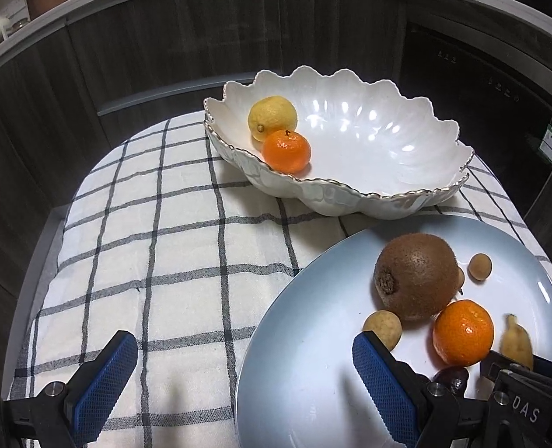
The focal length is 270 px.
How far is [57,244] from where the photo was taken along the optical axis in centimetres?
83.1

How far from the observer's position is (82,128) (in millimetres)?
683

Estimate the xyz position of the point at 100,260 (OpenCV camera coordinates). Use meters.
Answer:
(-0.157, 0.029, 0.204)

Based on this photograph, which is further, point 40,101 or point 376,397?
point 40,101

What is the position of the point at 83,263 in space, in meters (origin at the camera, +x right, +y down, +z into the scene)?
(-0.176, 0.032, 0.200)

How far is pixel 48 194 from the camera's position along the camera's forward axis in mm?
803

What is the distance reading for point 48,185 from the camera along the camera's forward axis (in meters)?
0.78

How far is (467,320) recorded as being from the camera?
12.7cm

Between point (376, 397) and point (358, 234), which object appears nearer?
point (376, 397)

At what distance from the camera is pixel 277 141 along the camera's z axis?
24.9 cm

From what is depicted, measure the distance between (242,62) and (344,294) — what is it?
75.5 cm

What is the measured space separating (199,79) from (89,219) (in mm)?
635

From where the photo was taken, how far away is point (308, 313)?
0.16m

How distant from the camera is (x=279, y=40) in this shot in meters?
0.66

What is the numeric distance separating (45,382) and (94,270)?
11.0 cm

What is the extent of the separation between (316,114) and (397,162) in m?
0.13

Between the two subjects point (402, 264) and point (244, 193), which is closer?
point (402, 264)
